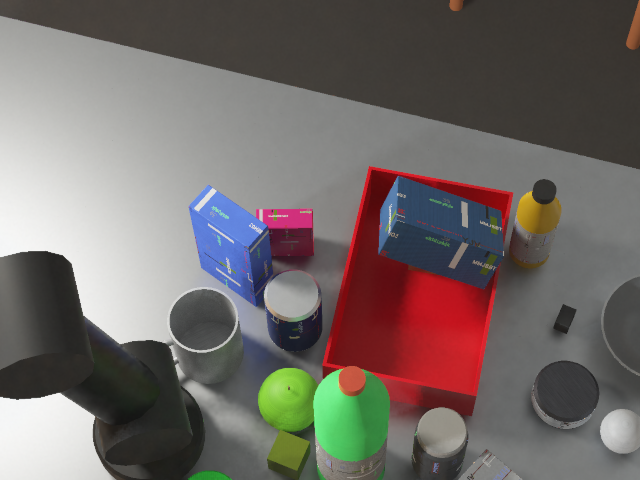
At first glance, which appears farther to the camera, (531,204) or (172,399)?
(531,204)

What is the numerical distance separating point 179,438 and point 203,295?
21.2 centimetres

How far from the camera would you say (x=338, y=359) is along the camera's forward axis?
6.327 ft

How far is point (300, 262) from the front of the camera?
2.00 meters

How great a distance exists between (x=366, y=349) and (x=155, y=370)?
323 mm

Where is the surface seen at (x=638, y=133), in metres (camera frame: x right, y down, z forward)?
(0.647, -0.216, 2.929)

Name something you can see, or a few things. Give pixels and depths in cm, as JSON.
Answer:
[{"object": "bottle", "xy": [351, 425], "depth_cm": 162.5}, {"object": "mug", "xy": [205, 330], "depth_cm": 194.9}]

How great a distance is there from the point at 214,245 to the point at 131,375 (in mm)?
286

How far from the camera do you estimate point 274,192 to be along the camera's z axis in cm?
204.8

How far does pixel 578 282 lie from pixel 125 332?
2.040 feet

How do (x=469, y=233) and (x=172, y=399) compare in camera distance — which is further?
(x=469, y=233)

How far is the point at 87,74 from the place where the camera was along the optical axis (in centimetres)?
214.2

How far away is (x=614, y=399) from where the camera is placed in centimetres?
190.0

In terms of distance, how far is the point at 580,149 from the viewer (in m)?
2.91

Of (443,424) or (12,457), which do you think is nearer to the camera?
(443,424)

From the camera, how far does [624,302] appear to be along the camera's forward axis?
193.9 centimetres

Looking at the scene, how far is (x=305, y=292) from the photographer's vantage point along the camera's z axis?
6.088 ft

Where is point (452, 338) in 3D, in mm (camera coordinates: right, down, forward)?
(178, 132, 1939)
